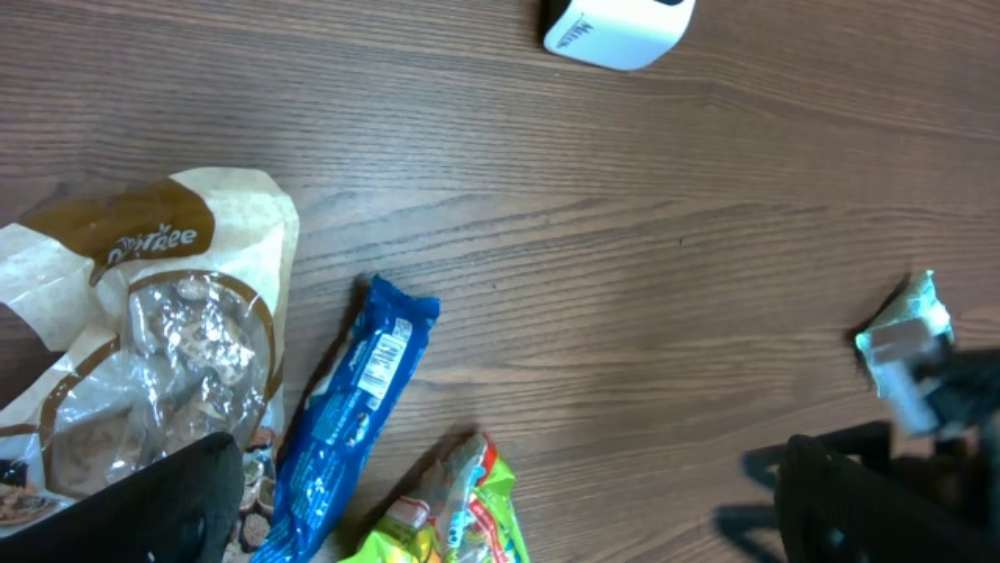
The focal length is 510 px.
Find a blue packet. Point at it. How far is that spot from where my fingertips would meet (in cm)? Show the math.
Where the fingertips would meet: at (497, 463), depth ≈ 9.5 cm
Blue packet: at (352, 399), depth ≈ 29.3 cm
Ahead = object depth - fingertip depth = 29.3 - 9.5 = 19.8 cm
Right of the fingertips ≈ -8.6 cm
Down from the fingertips ≈ 3.3 cm
Total distance = √(ahead² + right² + down²) = √(19.8² + (-8.6)² + 3.3²) = 21.8 cm
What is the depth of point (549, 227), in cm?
37.7
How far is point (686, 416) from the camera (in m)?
0.442
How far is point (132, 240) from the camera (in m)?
0.247
